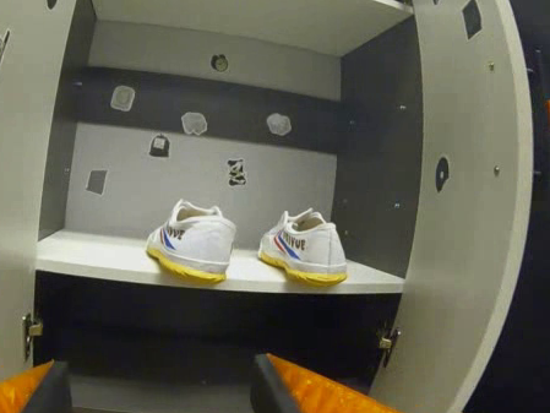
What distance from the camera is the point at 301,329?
750 millimetres

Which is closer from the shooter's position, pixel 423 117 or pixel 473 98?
pixel 473 98

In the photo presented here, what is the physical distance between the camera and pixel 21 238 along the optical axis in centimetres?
30.3

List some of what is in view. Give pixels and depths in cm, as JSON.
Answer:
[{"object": "cabinet shelf", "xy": [112, 261], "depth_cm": 41.3}]

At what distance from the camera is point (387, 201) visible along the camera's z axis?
0.585m

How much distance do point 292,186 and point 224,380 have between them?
41.0cm

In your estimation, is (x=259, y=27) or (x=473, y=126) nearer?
(x=473, y=126)

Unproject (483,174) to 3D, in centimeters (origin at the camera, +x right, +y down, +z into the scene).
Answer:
(23.1, -3.4, 38.3)

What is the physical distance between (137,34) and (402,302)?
65.9 cm

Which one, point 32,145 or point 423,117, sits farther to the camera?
point 423,117

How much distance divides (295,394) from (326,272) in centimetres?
29.5

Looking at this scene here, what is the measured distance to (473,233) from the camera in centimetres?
39.2

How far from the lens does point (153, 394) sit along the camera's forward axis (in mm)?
438

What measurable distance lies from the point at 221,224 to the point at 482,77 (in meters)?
0.343

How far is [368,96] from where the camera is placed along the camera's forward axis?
0.648m

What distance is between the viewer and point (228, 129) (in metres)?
0.695

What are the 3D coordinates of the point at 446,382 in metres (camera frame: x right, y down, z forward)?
(0.212, 0.221, 0.376)

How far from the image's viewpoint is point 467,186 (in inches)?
16.03
